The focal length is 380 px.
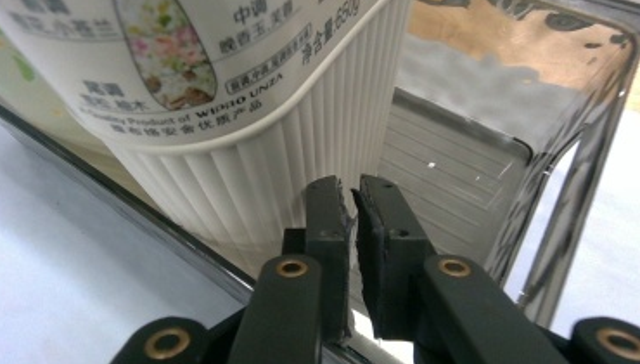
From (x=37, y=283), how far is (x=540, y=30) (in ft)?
0.82

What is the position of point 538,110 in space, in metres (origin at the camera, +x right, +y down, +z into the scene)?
(0.107, -0.035, 0.184)

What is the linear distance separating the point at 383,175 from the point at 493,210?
0.06 metres

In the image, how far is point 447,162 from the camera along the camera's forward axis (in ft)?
0.66

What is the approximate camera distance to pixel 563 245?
99 millimetres

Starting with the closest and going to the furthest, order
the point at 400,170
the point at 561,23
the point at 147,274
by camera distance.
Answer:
the point at 561,23, the point at 147,274, the point at 400,170

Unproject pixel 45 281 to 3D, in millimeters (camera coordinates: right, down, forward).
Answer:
(-129, 47, 173)

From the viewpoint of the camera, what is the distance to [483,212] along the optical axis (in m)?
0.19

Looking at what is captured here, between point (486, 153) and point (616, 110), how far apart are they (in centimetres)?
8.1

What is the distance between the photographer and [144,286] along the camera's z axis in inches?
6.73

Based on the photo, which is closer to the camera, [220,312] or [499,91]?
[220,312]

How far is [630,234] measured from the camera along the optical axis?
7.01 inches

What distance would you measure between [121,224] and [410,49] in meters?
0.17

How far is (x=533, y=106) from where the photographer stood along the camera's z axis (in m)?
0.18

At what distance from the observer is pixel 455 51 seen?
0.19 meters

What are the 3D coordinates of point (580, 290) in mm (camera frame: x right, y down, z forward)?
(115, 48, 166)

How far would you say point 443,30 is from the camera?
183 millimetres

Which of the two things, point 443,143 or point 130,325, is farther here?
point 443,143

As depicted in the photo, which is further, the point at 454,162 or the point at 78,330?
the point at 454,162

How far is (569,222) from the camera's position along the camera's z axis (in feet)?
0.34

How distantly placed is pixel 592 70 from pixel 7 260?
10.98 inches

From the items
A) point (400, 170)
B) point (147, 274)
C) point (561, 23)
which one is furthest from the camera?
point (400, 170)

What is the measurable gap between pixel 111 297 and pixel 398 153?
157 mm
